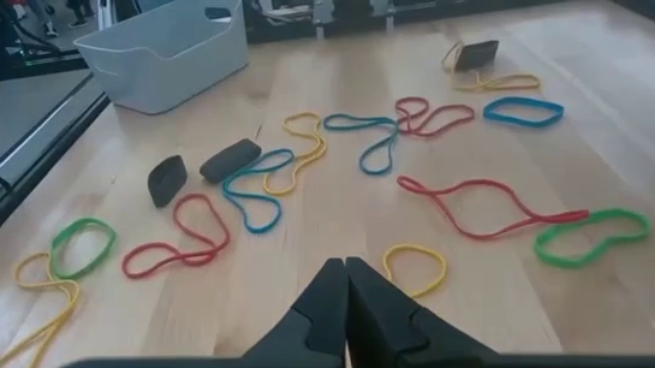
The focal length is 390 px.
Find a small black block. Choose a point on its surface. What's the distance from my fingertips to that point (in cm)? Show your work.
Where the fingertips would meet: pixel (347, 280), depth ≈ 10.9 cm
Small black block: pixel (167, 178), depth ≈ 33.7 cm
Ahead = object depth − fingertip depth = 33.7 − 10.9 = 22.8 cm
Right of the fingertips ≈ -13.3 cm
Down from the fingertips ≈ -4.9 cm
Straight-line distance = √(ahead² + right² + down²) = √(22.8² + (-13.3)² + (-4.9)²) = 26.8 cm
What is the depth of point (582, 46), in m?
0.458
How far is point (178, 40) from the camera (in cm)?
59.0
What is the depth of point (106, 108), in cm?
52.0
